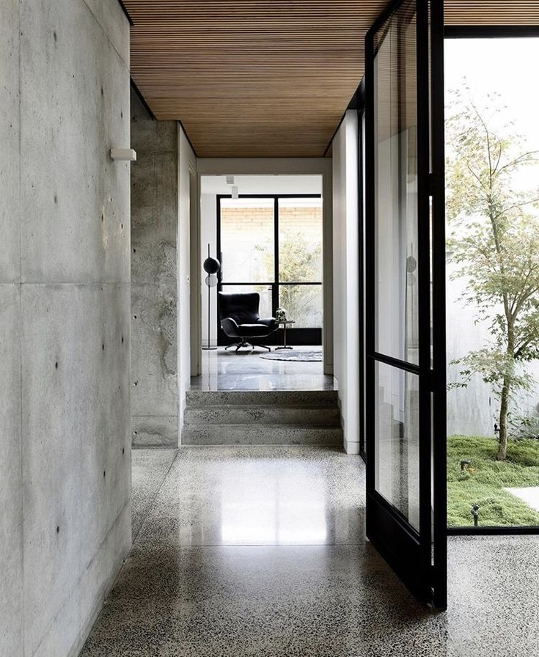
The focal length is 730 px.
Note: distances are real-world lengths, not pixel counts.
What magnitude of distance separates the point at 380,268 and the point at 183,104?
2724 mm

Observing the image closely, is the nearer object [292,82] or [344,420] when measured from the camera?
[292,82]

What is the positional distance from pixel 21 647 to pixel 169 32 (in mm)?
3175

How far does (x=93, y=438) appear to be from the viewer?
3.01 meters

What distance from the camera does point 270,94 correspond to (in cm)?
541

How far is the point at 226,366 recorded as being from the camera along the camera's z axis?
9.64 m

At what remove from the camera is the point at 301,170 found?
8.35m

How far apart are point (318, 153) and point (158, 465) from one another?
4054 millimetres

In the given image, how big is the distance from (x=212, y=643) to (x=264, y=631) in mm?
222

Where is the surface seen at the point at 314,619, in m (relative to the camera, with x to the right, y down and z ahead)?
(0.18, 1.19, 3.00)

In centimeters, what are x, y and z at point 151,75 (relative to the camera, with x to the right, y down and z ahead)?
(-78, -168, 487)

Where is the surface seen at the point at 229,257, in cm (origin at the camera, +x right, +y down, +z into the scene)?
(-73, -130, 1332)

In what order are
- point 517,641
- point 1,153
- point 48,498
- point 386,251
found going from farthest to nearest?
point 386,251 > point 517,641 > point 48,498 > point 1,153

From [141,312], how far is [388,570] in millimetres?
3634

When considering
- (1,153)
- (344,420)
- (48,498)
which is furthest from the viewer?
(344,420)

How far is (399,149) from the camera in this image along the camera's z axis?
3.54 metres

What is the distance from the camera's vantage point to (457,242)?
4.00m

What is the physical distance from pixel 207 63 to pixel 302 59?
597mm

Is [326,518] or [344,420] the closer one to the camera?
[326,518]

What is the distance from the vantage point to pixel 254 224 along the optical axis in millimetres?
13367

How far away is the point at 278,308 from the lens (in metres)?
13.3

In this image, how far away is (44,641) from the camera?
7.57 ft

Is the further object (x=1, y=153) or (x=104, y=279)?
(x=104, y=279)
